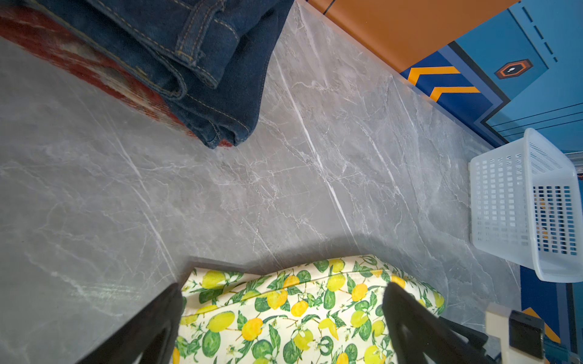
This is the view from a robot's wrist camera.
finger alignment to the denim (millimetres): left by 53 and up by 98
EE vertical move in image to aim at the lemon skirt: down
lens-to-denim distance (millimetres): 126
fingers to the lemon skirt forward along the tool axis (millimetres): 84
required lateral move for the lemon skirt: right
